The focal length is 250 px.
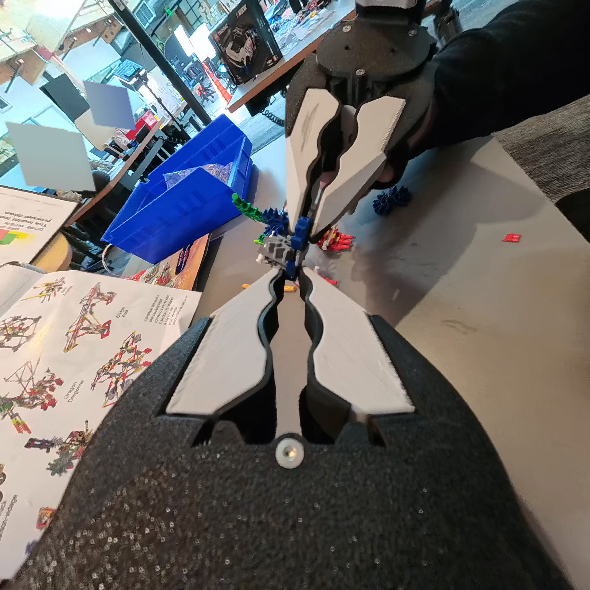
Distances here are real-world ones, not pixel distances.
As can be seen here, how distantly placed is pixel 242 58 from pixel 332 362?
1.92 meters

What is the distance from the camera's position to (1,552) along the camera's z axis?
129mm

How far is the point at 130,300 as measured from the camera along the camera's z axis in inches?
8.03

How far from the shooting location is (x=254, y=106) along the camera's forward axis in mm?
1459

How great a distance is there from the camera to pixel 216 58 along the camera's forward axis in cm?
463.2

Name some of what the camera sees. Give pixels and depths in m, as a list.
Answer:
- spiky dark-blue connector (273, 220): 0.228 m
- blue connector (298, 237): 0.140 m
- open instruction booklet (80, 351): 0.176 m
- grey table (463, 303): 0.179 m
- grey block (277, 252): 0.134 m
- blue bin (191, 191): 0.401 m

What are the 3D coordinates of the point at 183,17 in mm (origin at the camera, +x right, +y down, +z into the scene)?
(-2108, -5260, 4684)

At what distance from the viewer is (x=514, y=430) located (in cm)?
13.4

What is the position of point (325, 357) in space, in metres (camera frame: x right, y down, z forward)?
(0.010, 0.020, 0.078)

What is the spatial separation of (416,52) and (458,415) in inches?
8.08

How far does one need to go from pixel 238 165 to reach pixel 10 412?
43.4cm

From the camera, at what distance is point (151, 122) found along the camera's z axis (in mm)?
2405

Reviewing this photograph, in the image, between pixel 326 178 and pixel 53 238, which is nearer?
pixel 326 178

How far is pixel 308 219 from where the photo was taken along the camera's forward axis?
0.466 ft

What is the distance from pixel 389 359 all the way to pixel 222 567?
0.198 feet

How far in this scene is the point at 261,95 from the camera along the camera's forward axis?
1388 millimetres

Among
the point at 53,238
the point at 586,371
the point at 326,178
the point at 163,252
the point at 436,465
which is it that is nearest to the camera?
the point at 436,465

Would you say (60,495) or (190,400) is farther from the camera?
(60,495)
